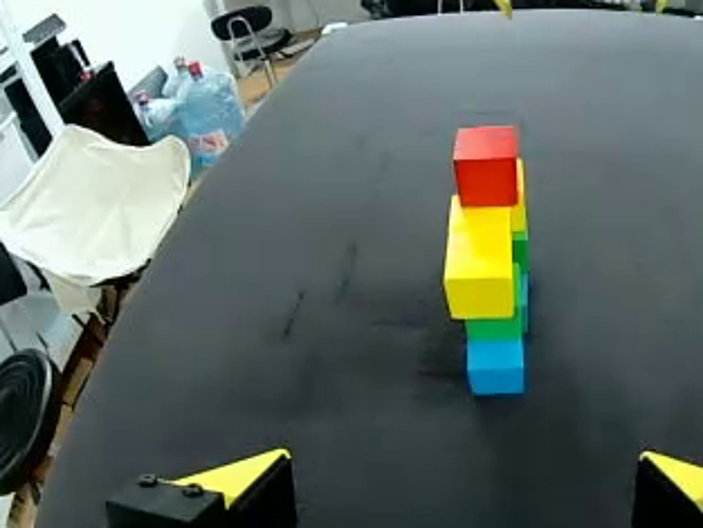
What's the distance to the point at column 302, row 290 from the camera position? Looks like 14.1 inches.
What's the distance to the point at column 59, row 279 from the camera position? Looks like 41.4 inches.
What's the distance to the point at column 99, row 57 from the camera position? Looks like 76.0 inches.
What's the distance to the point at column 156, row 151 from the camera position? Looks like 53.3 inches.
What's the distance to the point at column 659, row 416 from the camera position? Looks like 8.3 inches.
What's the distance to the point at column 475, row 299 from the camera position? Looks like 8.4 inches.
